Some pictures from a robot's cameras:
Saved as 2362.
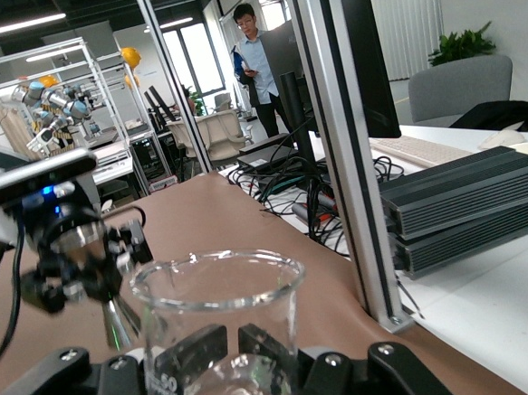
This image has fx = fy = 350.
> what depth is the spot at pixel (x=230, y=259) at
It's roughly 14.0 centimetres from the lens.
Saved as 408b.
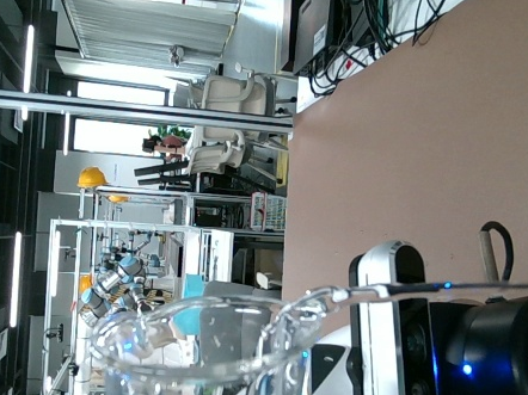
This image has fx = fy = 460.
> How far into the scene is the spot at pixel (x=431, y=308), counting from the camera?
21.5 centimetres or so.
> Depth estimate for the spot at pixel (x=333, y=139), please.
107.8 centimetres, roughly.
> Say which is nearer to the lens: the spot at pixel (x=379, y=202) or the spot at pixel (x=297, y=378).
The closer one is the spot at pixel (x=297, y=378).
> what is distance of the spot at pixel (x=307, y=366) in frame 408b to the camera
It's roughly 10.5 centimetres from the lens.
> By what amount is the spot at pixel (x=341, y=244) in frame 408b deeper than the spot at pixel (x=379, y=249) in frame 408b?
That's about 76.8 centimetres.
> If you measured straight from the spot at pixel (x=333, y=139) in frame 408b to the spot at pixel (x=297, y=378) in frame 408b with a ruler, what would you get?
I get 100.4 centimetres.
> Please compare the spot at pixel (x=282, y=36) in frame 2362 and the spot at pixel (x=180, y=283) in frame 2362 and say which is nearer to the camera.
That's the spot at pixel (x=180, y=283) in frame 2362.
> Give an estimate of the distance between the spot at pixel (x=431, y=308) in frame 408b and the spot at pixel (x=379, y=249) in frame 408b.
Roughly 3.7 centimetres.
